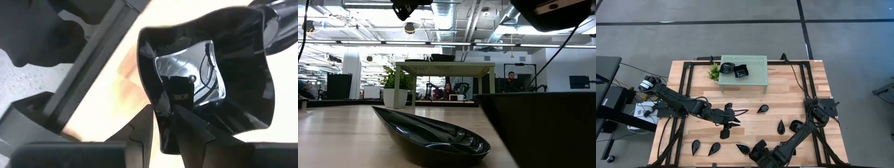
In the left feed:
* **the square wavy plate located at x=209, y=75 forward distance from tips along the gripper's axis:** 0.010 m
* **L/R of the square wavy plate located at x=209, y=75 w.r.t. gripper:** right
